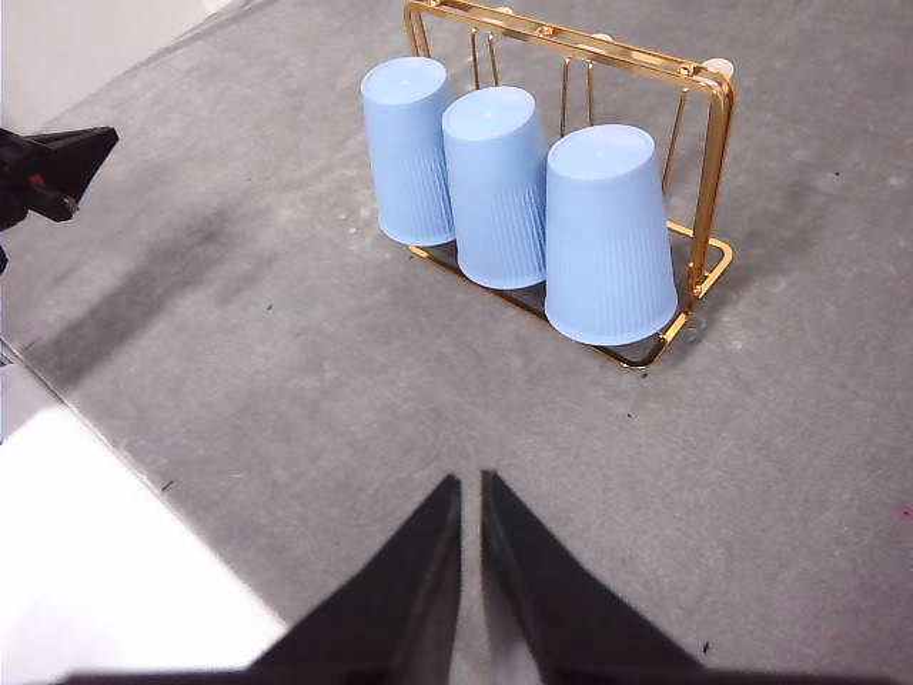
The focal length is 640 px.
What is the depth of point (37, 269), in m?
0.608
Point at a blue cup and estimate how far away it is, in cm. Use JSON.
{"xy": [407, 96], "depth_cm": 40.1}
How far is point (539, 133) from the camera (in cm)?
37.5
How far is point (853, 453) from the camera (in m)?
0.368
